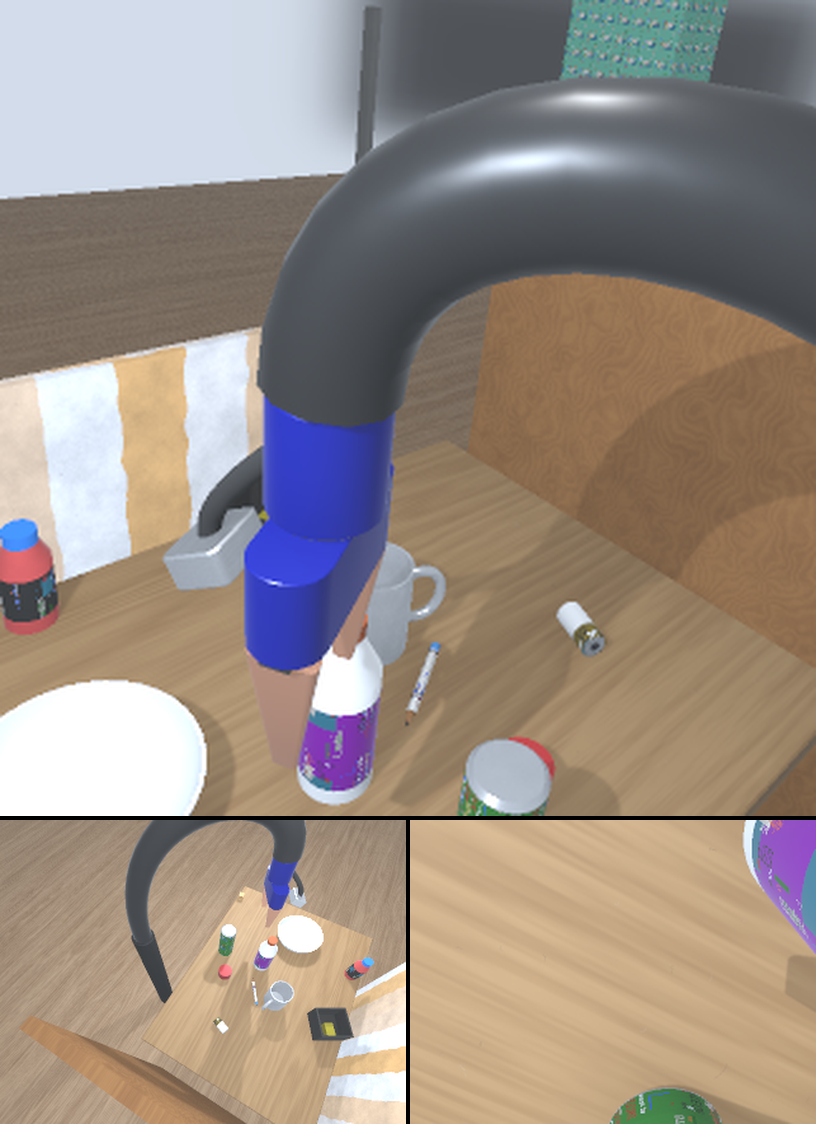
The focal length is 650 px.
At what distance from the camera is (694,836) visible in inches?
9.67

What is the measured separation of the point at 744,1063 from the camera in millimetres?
283

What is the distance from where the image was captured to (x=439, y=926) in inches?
10.13

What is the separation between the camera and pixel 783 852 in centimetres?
19.2

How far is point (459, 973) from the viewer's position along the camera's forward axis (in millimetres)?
265

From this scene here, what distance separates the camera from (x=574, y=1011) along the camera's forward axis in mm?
272
